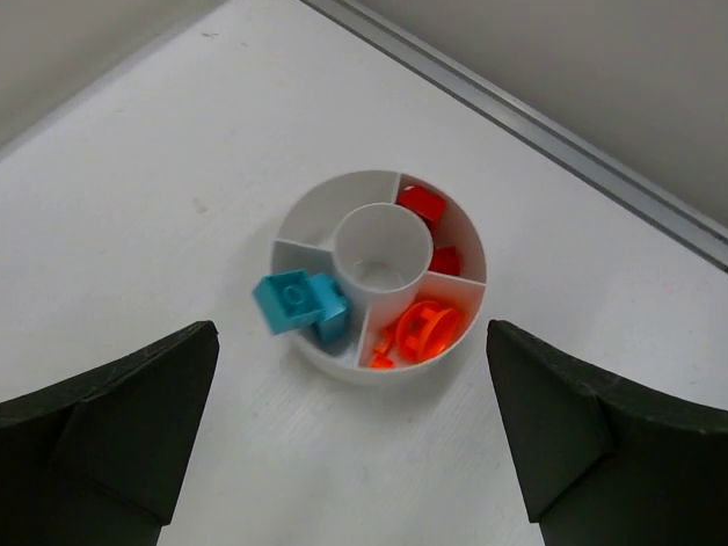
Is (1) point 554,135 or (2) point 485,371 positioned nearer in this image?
(2) point 485,371

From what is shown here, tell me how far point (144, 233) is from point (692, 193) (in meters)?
0.543

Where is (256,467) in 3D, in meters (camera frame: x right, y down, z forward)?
(-0.081, 0.147, 0.339)

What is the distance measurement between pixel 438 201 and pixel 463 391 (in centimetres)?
15.6

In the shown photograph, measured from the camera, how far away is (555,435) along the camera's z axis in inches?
3.75

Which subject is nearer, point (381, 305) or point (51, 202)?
point (381, 305)

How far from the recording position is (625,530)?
0.072 metres

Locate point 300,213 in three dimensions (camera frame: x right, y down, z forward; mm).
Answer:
(-45, -42, 323)

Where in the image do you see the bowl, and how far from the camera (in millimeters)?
(330, 194), 330 millimeters

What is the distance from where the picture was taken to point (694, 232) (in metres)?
0.459

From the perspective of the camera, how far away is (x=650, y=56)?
1.363 feet

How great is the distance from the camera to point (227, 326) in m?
0.379

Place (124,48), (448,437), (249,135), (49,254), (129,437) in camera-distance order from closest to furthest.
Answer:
1. (129,437)
2. (448,437)
3. (49,254)
4. (249,135)
5. (124,48)

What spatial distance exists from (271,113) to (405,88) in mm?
145

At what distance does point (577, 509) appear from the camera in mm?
86

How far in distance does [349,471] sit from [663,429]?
0.313 m

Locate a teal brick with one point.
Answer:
[293,301]

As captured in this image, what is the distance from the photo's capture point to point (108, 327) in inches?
14.73

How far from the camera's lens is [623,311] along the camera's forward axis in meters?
0.402
